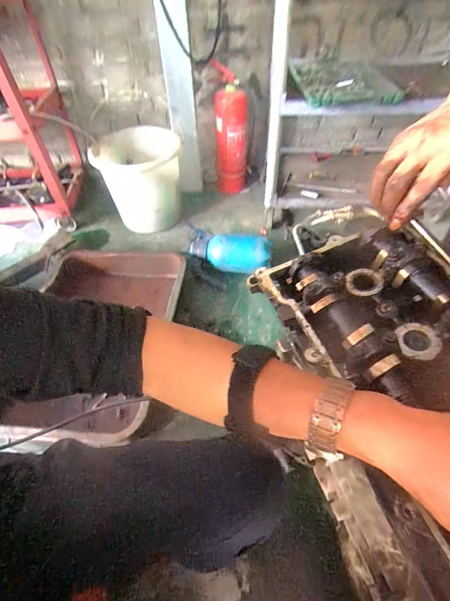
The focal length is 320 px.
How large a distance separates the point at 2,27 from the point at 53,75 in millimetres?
183

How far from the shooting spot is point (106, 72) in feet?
3.78

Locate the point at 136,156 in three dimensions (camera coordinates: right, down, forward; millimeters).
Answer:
(-343, -560, 1258)

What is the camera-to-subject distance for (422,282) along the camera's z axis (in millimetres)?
346

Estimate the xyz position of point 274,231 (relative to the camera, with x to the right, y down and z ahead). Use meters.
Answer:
(0.198, -0.279, 1.299)

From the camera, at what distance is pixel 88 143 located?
1157 mm

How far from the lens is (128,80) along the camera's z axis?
112.5 cm

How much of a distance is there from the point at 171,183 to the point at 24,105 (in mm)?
496

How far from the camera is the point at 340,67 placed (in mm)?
1170

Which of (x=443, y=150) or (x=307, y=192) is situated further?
(x=307, y=192)

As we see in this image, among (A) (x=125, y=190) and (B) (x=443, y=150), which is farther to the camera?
(A) (x=125, y=190)

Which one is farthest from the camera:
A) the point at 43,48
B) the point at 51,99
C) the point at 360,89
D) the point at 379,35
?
the point at 379,35

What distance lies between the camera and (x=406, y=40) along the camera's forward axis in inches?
52.58

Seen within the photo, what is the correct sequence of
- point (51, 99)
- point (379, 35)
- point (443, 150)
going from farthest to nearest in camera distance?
point (379, 35) → point (51, 99) → point (443, 150)

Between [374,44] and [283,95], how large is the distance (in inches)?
29.05

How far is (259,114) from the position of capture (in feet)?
4.17

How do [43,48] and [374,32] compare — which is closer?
[43,48]

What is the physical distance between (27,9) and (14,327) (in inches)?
41.99

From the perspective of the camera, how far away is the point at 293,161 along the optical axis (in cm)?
150.2

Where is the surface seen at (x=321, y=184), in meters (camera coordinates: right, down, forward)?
(0.381, -0.461, 1.291)

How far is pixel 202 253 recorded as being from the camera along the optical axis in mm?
1092

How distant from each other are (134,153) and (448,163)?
118.5cm

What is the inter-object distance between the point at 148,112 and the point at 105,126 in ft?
0.73
